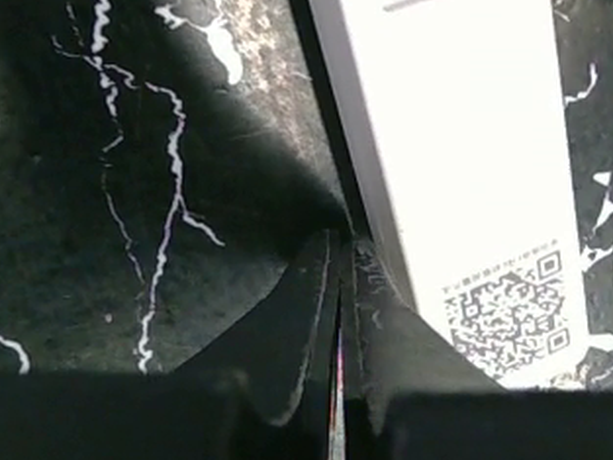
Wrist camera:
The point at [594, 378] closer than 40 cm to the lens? Yes.
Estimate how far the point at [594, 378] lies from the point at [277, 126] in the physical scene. 115 mm.
